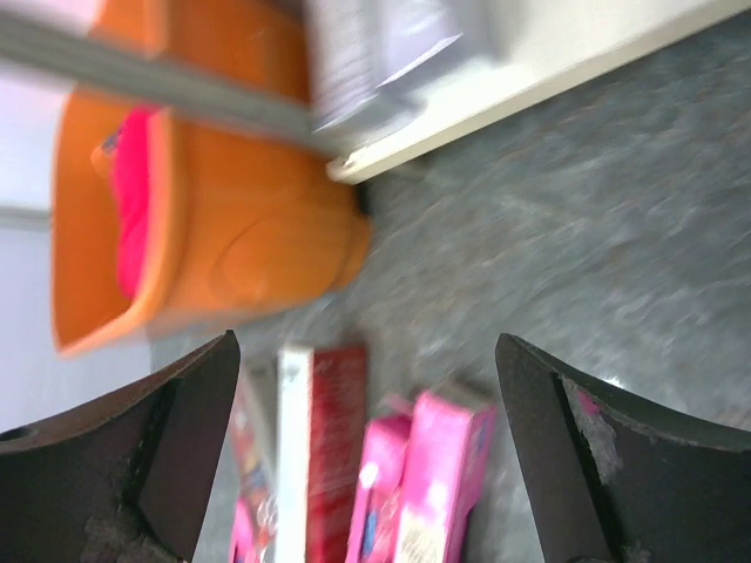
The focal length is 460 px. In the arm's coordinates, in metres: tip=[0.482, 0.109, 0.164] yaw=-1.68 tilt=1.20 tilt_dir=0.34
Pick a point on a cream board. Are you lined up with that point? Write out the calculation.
Cream board: at (565, 43)
Going straight down, the gripper lands at: (569, 343)
Offset right in the picture ~ 0.039 m
Offset up in the picture ~ 0.123 m
Picture right, in the arm's axes = (cos(yaw), sin(yaw)) = (cos(-1.68), sin(-1.68)) = (-0.109, -0.994)
Picture up, in the arm's axes = (-sin(yaw), cos(yaw)) = (0.994, -0.109)
Move = offset right * picture right + offset up * picture up = 0.039 * (-0.109, -0.994) + 0.123 * (0.994, -0.109) = (0.118, -0.052) m
Target = tip + move = (0.482, 0.109) + (0.118, -0.052) = (0.600, 0.057) m
Distance to move = sqrt(0.118**2 + (-0.052)**2) = 0.129 m
Lined up (within 0.02 m)? 0.129 >= 0.02, so no
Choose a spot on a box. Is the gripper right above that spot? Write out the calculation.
Box: at (452, 419)
Going straight down, the gripper lands at: (569, 343)
Offset right in the picture ~ -0.057 m
Offset up in the picture ~ -0.042 m
Picture right, in the arm's axes = (cos(yaw), sin(yaw)) = (cos(-1.68), sin(-1.68)) = (-0.109, -0.994)
Picture up, in the arm's axes = (-sin(yaw), cos(yaw)) = (0.994, -0.109)
Move = offset right * picture right + offset up * picture up = -0.057 * (-0.109, -0.994) + (-0.042) * (0.994, -0.109) = (-0.036, 0.061) m
Target = tip + move = (0.482, 0.109) + (-0.036, 0.061) = (0.446, 0.170) m
Distance to move = sqrt((-0.036)**2 + 0.061**2) = 0.071 m
Lined up (within 0.02 m)? 0.071 >= 0.02, so no
